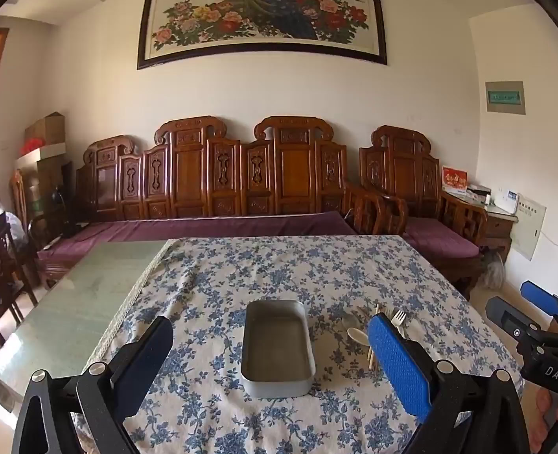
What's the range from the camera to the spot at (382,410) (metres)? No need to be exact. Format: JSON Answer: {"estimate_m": 0.29}
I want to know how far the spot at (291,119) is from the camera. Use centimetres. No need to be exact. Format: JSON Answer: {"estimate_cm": 149}
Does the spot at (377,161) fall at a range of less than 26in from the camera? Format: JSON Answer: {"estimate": false}
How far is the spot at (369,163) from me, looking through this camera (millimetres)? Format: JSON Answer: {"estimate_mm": 1569}
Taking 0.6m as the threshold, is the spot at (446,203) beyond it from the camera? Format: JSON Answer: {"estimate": true}
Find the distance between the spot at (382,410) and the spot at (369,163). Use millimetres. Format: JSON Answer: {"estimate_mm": 1548}
